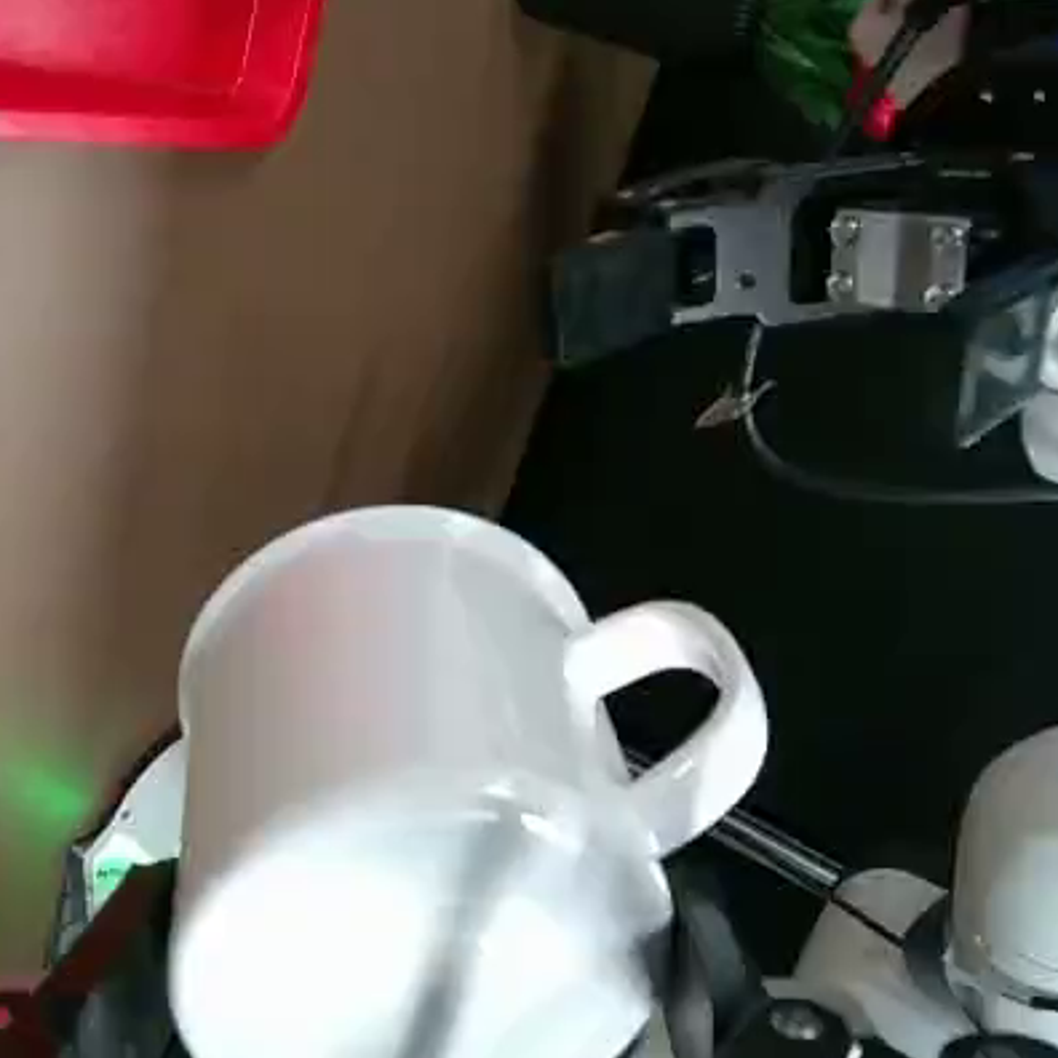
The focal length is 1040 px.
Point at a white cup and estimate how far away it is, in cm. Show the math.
Pixel: (399, 674)
Edge pixels: (189, 742), (647, 933)
Span in the image = √((647 - 189)² + (933 - 742)²) = 496 px
Real span ≈ 7.0 cm
Depth = focal length · real span / span in the image = 1040 · 7.0 / 496 = 14.7 cm
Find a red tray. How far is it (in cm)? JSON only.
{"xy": [94, 25], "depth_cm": 48.3}
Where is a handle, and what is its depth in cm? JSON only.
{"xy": [701, 781], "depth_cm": 14.3}
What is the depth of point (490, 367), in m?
1.13
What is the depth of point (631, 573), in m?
1.35
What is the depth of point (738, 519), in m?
1.25
